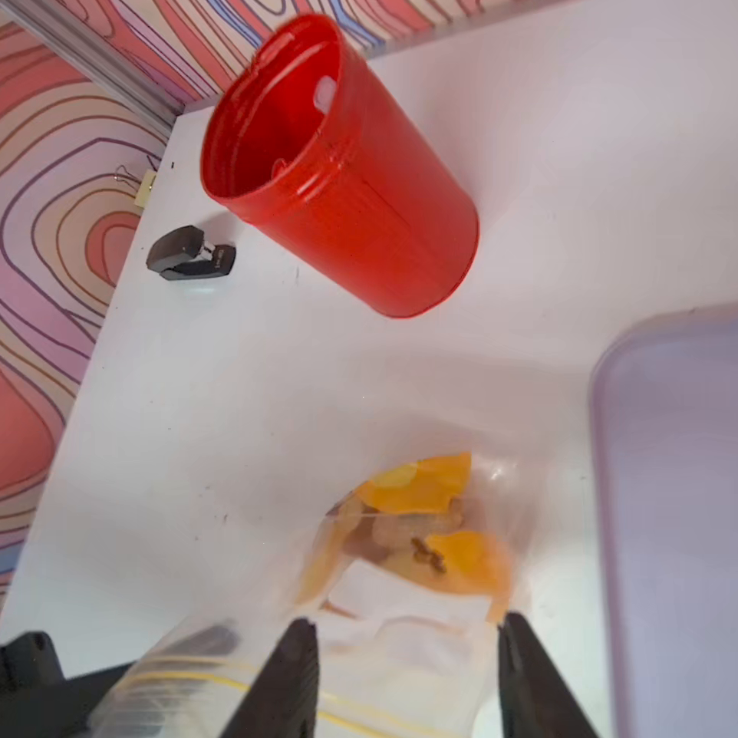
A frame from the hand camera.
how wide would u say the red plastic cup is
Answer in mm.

Around 94 millimeters, I'd say.

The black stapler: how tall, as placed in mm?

It's 50 millimeters tall.

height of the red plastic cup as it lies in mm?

It's 153 millimeters tall.

